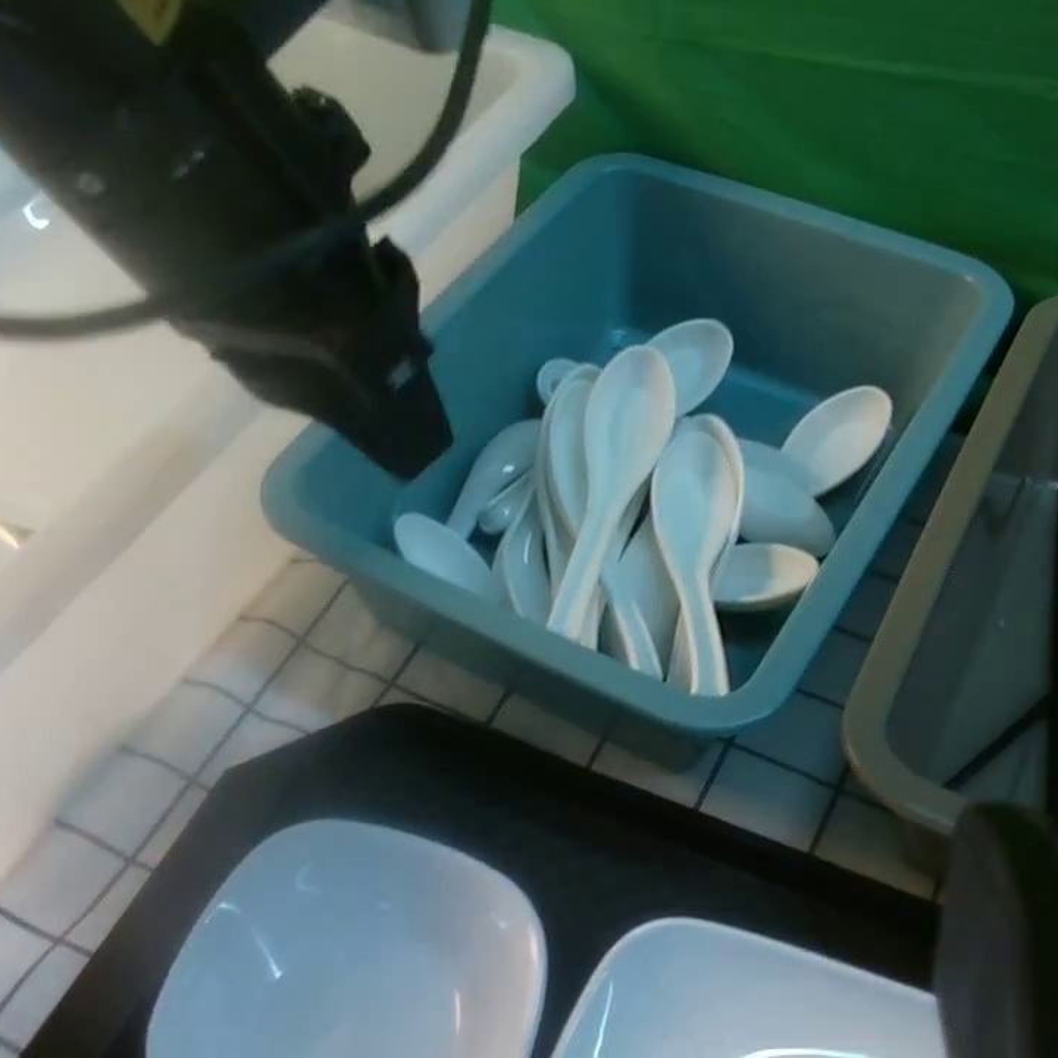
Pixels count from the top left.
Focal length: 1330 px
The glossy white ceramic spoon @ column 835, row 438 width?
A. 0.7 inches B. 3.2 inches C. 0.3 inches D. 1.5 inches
D.
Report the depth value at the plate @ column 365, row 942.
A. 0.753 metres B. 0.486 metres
B.
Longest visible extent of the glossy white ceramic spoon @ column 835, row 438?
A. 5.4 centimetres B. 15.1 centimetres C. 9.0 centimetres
A.
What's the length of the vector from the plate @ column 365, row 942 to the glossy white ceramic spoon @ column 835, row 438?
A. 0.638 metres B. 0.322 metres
B.
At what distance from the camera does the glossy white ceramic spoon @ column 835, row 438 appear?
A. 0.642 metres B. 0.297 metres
A.
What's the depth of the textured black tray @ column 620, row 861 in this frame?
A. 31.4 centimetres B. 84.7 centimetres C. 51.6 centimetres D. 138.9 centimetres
C.
